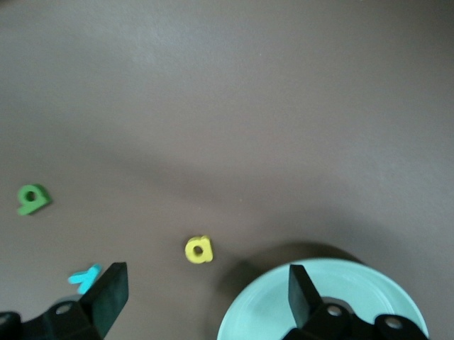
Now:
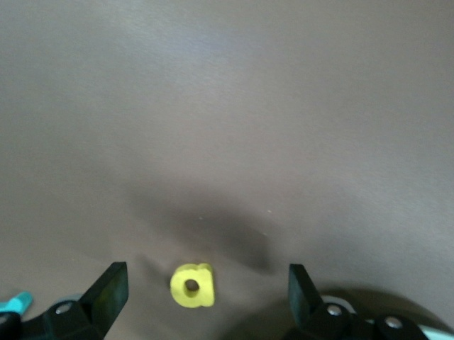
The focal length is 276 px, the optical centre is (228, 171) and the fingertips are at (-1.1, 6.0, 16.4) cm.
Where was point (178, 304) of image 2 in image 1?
[190, 262]
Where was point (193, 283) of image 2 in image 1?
[199, 248]
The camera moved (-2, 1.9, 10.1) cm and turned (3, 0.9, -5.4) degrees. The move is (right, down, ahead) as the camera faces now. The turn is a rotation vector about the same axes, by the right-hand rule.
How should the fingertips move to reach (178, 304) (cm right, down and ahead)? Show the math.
Match in image 1: (190, 262)
Lens distortion: small
Corrected for the turn = (190, 262) rotated by (-3, -0.9, 5.4) degrees = (176, 274)
Disparity in y = 274 - 304 = -30 px
Pixels from centre = 274 - 171 = 103 px
Depth = (focal length * move down - pixels from centre * move ahead) / disparity = (276 * 1.9 - 103 * 10.1) / (-30) = (524.4 - 1040.3) / (-30) = -515.9 / (-30) = 17.2 cm
Right of the camera = (x - centre x) * depth / focal length = (178 - 228) * 17.2 / 276 = -3.1 cm
Down from the camera = (y - centre y) * depth / focal length = (304 - 171) * 17.2 / 276 = 8.3 cm
From the fingertips = (right, down, depth) - fingertips = (-3.1, 8.3, 17.2) - (-1.1, 6.0, 16.4) = (-2.0, 2.3, 0.8) cm
Would the fingertips close on that exact spot? no
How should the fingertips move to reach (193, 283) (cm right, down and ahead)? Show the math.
Match in image 1: (199, 248)
Lens distortion: small
Corrected for the turn = (199, 248) rotated by (-3, -0.9, 5.4) degrees = (186, 261)
Disparity in y = 261 - 283 = -22 px
Pixels from centre = 261 - 171 = 90 px
Depth = (focal length * move down - pixels from centre * move ahead) / disparity = (276 * 1.9 - 90 * 10.1) / (-22) = (524.4 - 909) / (-22) = -384.6 / (-22) = 17.5 cm
Right of the camera = (x - centre x) * depth / focal length = (193 - 228) * 17.5 / 276 = -2.2 cm
Down from the camera = (y - centre y) * depth / focal length = (283 - 171) * 17.5 / 276 = 7.1 cm
From the fingertips = (right, down, depth) - fingertips = (-2.2, 7.1, 17.5) - (-1.1, 6.0, 16.4) = (-1.1, 1.1, 1.1) cm
Would the fingertips close on that exact spot? maybe
